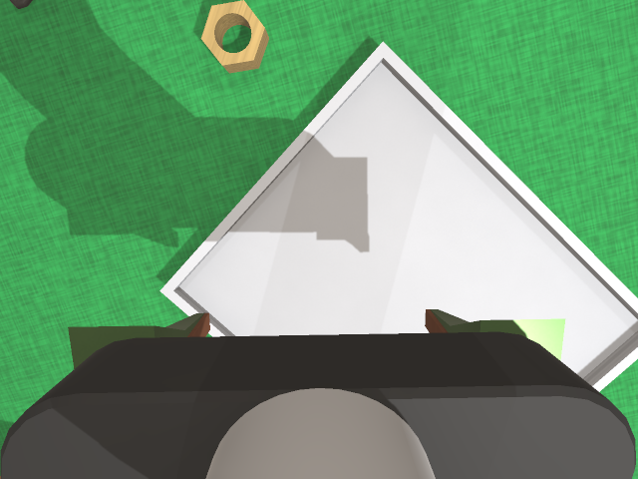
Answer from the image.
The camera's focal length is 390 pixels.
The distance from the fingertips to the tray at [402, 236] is 69mm.
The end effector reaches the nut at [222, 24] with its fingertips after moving 44mm to the left, 126mm up and 48mm forward.
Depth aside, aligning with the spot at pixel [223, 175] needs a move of 48mm to the left and 56mm up.
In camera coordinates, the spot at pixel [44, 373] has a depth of 219mm.
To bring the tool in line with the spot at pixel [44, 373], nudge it left.
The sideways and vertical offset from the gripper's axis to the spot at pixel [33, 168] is 147mm to the left and 60mm up.
